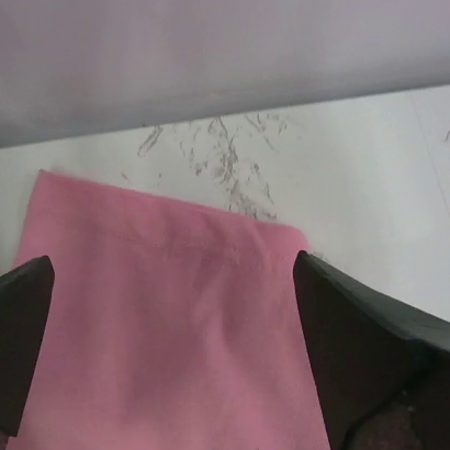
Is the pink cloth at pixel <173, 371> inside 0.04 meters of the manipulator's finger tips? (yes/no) No
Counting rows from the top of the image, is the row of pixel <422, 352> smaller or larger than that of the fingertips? Larger
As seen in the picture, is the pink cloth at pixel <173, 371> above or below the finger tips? Below
